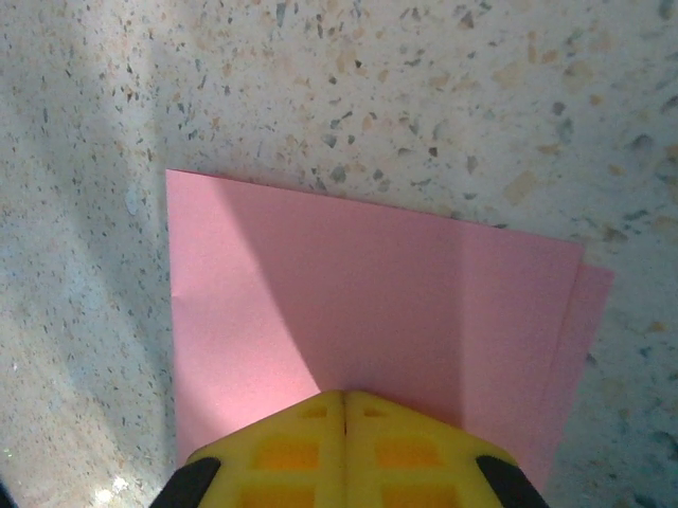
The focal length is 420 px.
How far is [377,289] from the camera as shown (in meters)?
0.083

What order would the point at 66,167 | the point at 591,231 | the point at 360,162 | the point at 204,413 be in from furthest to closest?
the point at 66,167, the point at 204,413, the point at 360,162, the point at 591,231

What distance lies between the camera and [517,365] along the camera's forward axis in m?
0.069

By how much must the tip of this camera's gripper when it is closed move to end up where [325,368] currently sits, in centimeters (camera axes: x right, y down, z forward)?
(-0.5, -0.9, 0.3)

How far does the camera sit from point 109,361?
166 millimetres

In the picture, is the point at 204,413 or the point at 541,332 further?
the point at 204,413

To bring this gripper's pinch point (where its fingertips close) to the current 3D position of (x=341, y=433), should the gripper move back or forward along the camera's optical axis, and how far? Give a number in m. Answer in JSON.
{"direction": "back", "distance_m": 0.022}

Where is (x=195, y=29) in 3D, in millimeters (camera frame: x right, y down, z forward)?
(-36, -56, 101)

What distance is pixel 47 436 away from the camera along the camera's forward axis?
23.3 cm

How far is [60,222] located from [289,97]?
0.133m

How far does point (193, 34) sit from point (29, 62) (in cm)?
10.3

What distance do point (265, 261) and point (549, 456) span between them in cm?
7.0

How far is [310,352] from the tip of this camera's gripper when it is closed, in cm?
1.6

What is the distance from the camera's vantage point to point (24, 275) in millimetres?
206

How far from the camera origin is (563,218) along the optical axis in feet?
0.204

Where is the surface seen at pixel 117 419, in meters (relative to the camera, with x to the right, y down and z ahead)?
(-0.094, 0.068, 0.172)

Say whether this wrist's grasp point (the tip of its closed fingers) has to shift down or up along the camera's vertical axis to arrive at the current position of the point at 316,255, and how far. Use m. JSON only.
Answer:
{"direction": "up", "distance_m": 0.035}

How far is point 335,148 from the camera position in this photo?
0.275 feet

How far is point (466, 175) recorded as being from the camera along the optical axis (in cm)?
6.9

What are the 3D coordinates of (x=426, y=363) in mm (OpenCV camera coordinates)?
(16, 20, 80)

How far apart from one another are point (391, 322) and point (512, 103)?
44 millimetres

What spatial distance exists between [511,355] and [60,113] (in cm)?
17.0

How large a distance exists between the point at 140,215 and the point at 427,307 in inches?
3.91

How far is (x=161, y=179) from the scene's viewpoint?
0.398 ft

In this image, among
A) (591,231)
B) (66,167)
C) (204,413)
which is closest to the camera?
(591,231)

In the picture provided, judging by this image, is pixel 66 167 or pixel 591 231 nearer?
pixel 591 231

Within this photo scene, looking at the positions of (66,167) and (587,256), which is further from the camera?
(66,167)
